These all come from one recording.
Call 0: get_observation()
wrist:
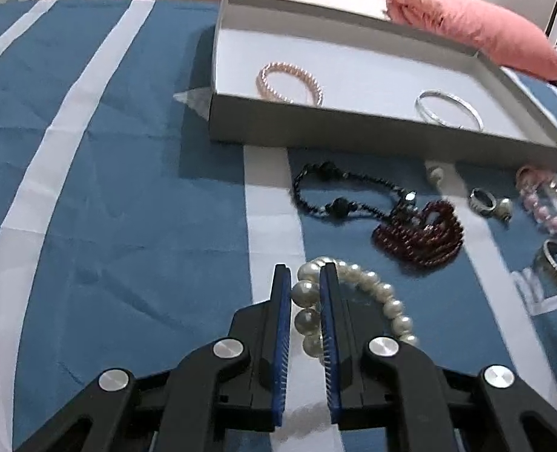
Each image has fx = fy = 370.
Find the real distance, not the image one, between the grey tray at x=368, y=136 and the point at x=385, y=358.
18.0cm
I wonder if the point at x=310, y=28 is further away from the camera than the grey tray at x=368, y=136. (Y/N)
Y
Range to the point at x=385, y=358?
7.4cm
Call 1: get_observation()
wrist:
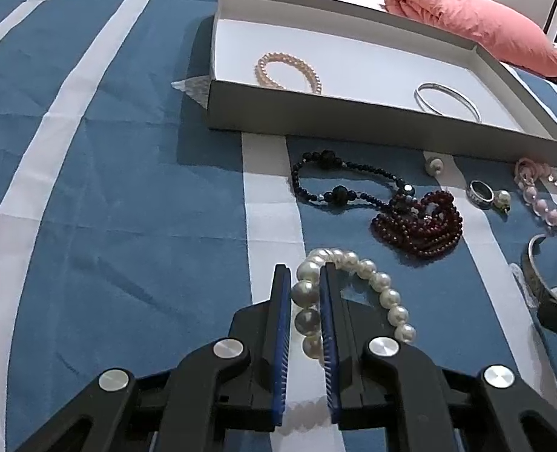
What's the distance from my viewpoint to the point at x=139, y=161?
19.0cm
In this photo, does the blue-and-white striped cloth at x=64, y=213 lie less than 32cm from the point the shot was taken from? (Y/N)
Y
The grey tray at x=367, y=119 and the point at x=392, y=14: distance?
22.4cm
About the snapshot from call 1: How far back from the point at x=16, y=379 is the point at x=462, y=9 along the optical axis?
94.0cm
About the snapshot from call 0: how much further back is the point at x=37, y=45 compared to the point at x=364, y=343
17.8cm
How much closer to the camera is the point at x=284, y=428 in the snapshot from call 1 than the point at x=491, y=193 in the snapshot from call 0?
12.1cm
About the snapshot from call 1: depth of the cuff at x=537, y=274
19.2cm
